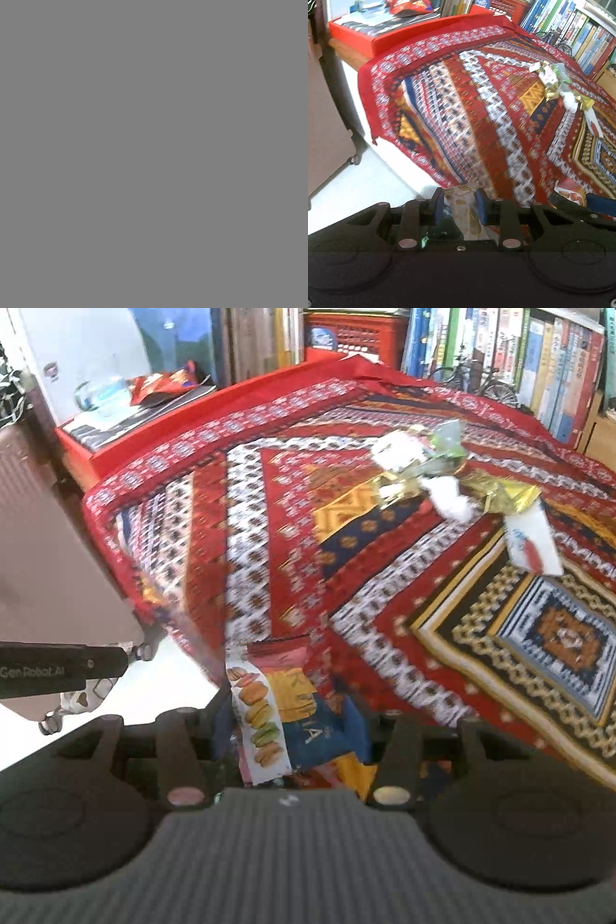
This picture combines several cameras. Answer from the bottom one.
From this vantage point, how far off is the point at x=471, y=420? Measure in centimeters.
46.6 cm.
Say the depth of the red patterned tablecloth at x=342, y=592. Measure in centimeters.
27.7 cm.
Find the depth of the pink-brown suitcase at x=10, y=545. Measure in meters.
0.514 m.
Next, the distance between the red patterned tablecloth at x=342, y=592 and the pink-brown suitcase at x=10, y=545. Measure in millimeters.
679 mm.
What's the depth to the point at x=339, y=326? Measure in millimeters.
541 mm.
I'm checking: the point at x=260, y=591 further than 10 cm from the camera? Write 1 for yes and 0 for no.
1
